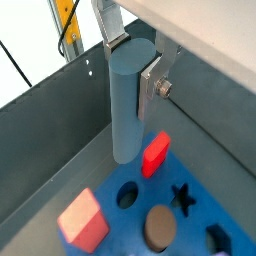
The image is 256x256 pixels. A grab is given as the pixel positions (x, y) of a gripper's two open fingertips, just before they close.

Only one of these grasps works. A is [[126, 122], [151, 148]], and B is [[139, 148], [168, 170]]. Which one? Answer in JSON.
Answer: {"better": "B", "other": "finger_hits_object"}

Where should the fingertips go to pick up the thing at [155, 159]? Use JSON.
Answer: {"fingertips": [[145, 142], [164, 174]]}

